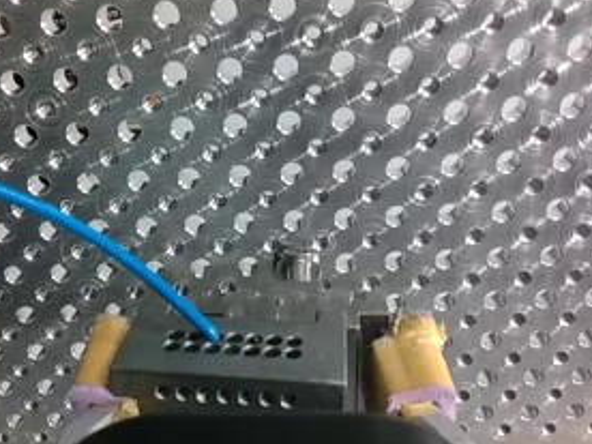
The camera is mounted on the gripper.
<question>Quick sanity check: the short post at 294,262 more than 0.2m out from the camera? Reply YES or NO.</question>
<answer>YES.</answer>
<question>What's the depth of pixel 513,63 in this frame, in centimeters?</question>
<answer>I'd say 23.3cm.</answer>
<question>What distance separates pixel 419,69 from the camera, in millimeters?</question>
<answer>233mm or so.</answer>
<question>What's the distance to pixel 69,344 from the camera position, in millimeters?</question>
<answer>It's about 280mm away.</answer>
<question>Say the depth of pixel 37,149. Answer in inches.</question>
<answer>Pixel 37,149 sits about 9.5in away.</answer>
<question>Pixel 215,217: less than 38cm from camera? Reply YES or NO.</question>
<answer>YES.</answer>
